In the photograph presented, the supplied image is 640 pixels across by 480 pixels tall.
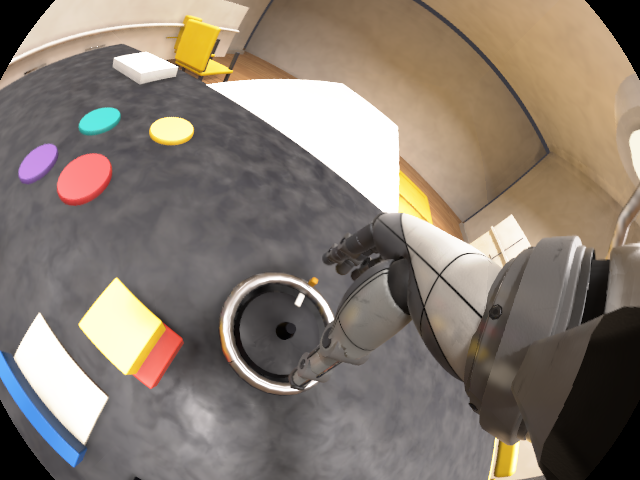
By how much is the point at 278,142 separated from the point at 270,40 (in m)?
5.451

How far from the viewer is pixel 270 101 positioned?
1.921 ft

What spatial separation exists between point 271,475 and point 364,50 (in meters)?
5.251

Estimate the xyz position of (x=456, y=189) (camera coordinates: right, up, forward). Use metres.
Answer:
(3.314, 1.226, 4.411)

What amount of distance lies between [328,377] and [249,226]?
238mm

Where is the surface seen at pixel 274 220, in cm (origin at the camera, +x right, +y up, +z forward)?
(-7.2, 3.1, 33.4)

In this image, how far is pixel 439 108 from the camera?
11.322ft

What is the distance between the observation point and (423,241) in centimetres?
8.0

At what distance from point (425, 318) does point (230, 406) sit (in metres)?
0.219

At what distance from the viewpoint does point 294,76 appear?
155.57 inches

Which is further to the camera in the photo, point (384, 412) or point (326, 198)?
point (326, 198)

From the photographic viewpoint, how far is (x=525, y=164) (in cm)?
323.0

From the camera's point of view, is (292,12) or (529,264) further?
(292,12)

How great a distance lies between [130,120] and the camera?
0.841 ft

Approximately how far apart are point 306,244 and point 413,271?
0.906 feet

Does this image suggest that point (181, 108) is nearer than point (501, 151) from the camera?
Yes

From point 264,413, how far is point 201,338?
0.107 meters

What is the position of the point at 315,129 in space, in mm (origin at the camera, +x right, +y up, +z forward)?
(-14, 353, 627)

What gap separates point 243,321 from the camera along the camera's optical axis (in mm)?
210

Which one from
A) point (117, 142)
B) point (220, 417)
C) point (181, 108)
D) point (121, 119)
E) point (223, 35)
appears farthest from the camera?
point (223, 35)

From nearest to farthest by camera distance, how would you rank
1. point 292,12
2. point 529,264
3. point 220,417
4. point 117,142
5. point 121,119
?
1. point 529,264
2. point 220,417
3. point 117,142
4. point 121,119
5. point 292,12

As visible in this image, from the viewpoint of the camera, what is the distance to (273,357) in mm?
202

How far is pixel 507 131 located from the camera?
304.1 centimetres
